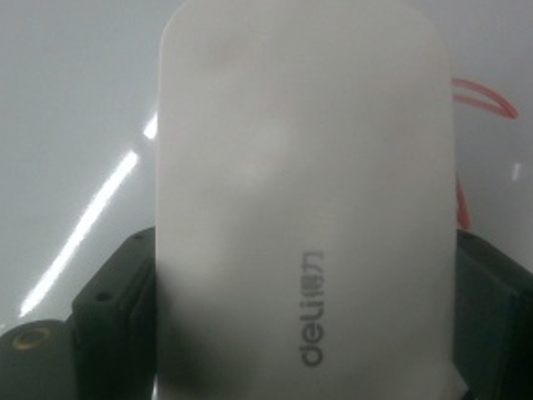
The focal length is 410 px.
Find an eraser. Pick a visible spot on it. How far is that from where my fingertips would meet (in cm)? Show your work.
Where the fingertips would meet: at (295, 255), depth ≈ 11.4 cm
Eraser: at (304, 236), depth ≈ 8.0 cm
Ahead = object depth - fingertip depth = 8.0 - 11.4 = -3.4 cm
Right of the fingertips ≈ -0.1 cm
Down from the fingertips ≈ -0.6 cm
Straight-line distance = √(ahead² + right² + down²) = √((-3.4)² + (-0.1)² + (-0.6)²) = 3.5 cm
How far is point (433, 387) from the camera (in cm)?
8.3
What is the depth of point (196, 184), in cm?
8.1
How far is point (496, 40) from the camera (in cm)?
11.3
